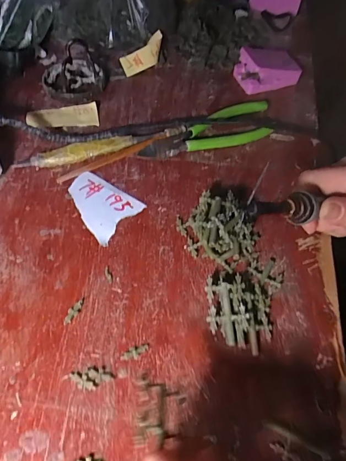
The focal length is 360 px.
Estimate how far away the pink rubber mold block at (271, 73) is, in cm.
42.5
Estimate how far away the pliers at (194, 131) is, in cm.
37.7
